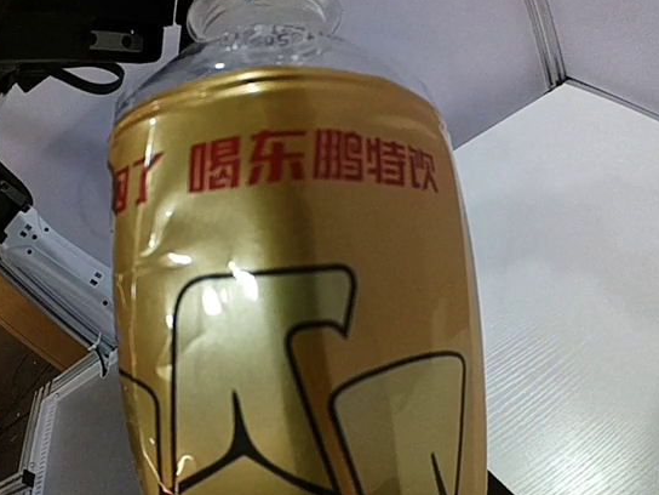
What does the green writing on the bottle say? The writing across the top of the label is red, not green, and includes "喝东鹏特饮".
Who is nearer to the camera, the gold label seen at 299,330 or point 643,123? The gold label seen at 299,330.
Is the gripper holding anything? No gripper fingers can be clearly seen, so it's not possible to tell whether it is holding or touching the bottle.
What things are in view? Labelled plastic bottle, white surfaces, black equipment, a cable
